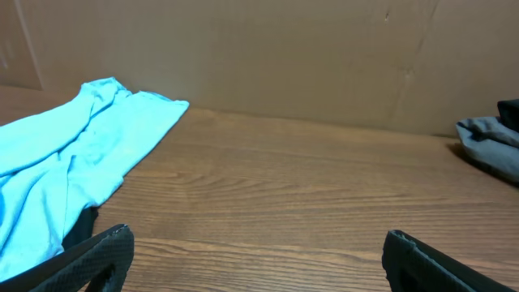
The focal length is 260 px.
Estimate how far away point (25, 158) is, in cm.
33.1
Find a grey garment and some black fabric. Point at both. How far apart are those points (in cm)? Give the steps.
Grey garment: pixel (489, 140), depth ≈ 54.3 cm
Black fabric: pixel (79, 234), depth ≈ 27.0 cm
Gap across the image ≈ 67.1 cm
Depth gap = 54.3 - 27.0 = 27.3 cm
Total distance = sqrt(gap across the image^2 + depth gap^2) = sqrt(67.1^2 + 27.3^2) = 72.4 cm
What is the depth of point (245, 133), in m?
0.54
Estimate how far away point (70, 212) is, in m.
0.28
